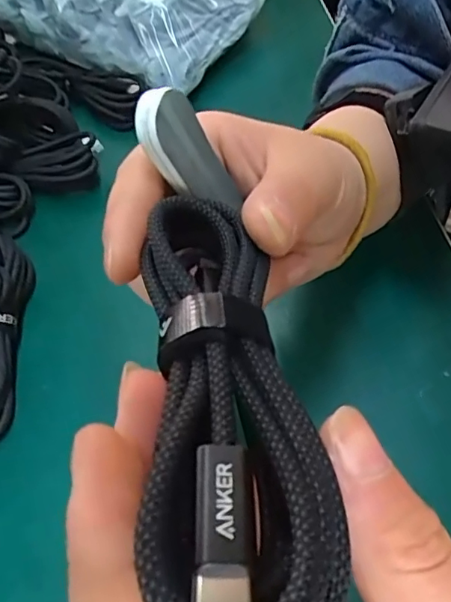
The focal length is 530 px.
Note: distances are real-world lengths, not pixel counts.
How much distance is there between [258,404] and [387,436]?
17.4 centimetres

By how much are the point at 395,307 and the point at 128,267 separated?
0.186 meters

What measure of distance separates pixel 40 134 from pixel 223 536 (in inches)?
14.07

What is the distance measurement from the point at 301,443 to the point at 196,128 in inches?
3.99

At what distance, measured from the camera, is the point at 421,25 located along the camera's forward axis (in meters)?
0.269

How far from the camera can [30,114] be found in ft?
1.199

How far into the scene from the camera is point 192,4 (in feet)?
1.314

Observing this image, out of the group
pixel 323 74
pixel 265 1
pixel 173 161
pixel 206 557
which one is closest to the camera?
pixel 206 557

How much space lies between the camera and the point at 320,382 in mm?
263

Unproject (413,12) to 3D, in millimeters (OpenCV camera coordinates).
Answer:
(97, -148, 268)

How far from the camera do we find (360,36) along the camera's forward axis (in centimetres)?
29.5

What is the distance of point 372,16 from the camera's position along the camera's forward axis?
28.2 centimetres

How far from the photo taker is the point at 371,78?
281 millimetres

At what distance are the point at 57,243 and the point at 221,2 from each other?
239 millimetres

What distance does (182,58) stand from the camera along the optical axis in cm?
39.5

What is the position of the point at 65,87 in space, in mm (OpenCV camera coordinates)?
(-118, -158, 403)

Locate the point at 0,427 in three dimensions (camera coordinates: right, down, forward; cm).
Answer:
(-10.4, 5.9, 25.6)

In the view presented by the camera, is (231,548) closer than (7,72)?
Yes

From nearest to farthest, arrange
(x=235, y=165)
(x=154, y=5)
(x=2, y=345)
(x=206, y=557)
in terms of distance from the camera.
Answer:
(x=206, y=557)
(x=235, y=165)
(x=2, y=345)
(x=154, y=5)

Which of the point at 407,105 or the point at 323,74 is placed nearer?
the point at 407,105

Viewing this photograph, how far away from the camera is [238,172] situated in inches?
7.00

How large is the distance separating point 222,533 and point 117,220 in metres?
0.092

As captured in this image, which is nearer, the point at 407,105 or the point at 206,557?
the point at 206,557
